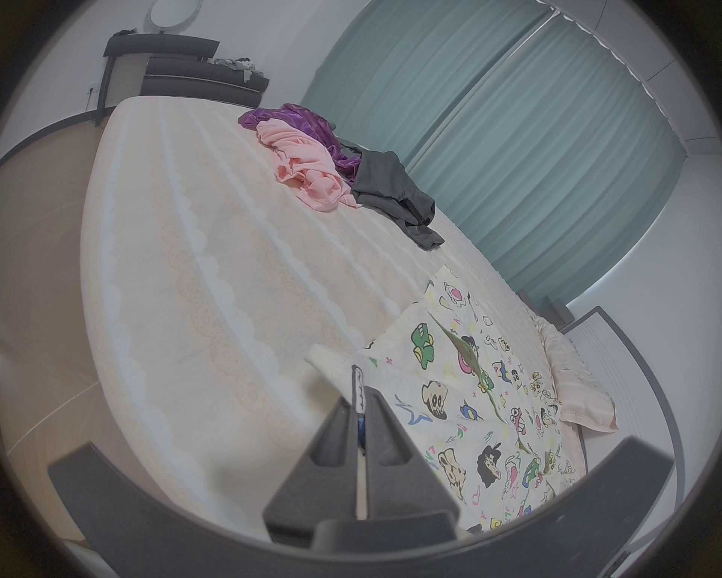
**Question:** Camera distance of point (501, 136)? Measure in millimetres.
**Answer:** 982 millimetres

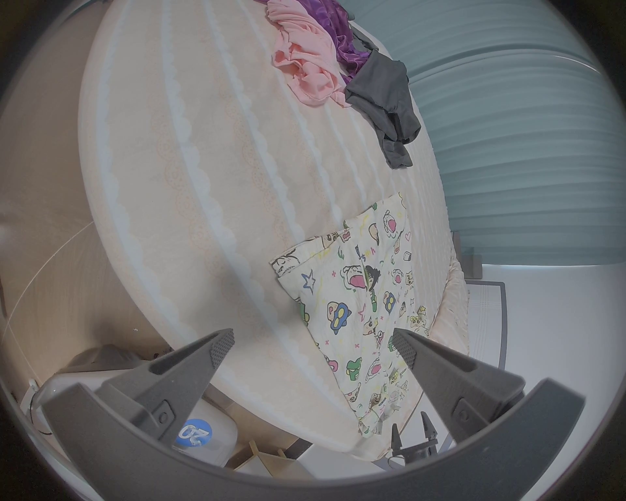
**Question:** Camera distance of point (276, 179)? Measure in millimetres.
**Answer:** 179 millimetres

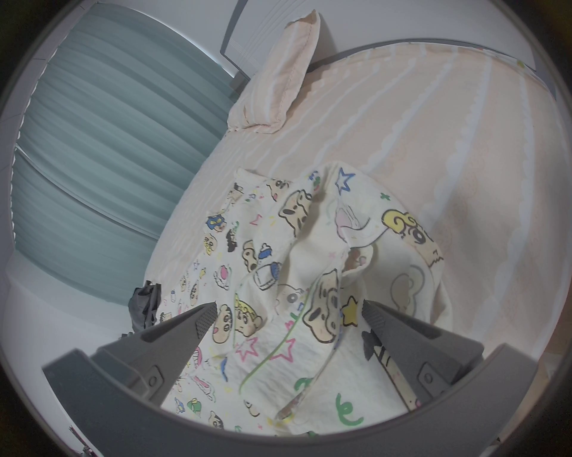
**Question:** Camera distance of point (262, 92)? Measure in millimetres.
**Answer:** 340 millimetres

